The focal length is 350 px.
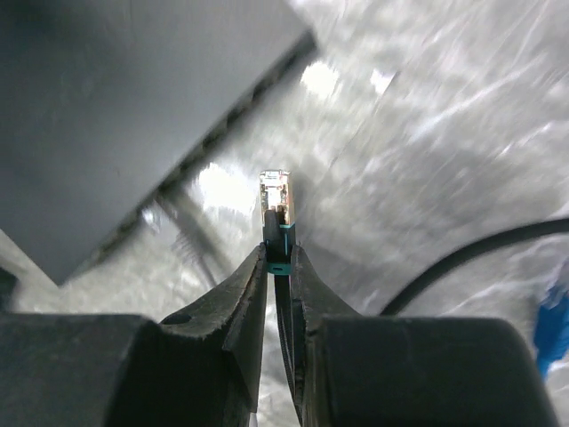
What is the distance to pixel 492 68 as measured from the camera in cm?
13.5

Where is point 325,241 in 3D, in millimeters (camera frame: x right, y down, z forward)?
(16, 14, 163)

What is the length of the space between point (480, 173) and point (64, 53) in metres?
0.173

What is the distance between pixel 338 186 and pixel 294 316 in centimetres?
8.6

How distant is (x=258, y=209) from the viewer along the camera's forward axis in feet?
0.537

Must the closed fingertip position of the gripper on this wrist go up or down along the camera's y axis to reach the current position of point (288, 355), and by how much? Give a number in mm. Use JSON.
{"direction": "down", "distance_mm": 47}

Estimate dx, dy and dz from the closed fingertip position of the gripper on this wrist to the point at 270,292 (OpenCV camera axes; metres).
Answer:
(-0.005, 0.021, 0.024)

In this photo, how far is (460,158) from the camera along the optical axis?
14.4 centimetres

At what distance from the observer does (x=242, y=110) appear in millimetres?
154

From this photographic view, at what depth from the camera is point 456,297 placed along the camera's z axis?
15.9cm

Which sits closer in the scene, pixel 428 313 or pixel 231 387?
pixel 231 387

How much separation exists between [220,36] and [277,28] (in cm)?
2.1

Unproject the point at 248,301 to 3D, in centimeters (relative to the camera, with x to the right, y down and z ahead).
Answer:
(-1.1, 2.3, 9.0)

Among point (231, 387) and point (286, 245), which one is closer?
point (231, 387)

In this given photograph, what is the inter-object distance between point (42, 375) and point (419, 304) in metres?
0.158

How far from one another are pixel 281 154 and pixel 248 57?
44mm

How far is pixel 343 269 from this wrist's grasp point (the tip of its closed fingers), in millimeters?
35

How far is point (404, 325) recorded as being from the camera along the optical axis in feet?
0.110

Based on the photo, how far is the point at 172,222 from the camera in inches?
6.15

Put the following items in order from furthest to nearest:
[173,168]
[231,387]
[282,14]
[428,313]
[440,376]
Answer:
[428,313], [173,168], [282,14], [231,387], [440,376]

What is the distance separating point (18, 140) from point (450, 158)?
182 millimetres

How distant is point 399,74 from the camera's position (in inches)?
5.53

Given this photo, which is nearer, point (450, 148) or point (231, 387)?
point (231, 387)

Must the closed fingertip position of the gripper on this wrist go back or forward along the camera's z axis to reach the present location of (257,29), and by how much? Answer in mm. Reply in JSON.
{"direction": "back", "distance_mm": 28}

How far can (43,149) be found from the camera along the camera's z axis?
14.6 cm

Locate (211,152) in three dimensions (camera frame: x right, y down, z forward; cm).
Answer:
(-3.7, -2.7, 16.1)

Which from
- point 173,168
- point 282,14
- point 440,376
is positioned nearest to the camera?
point 440,376
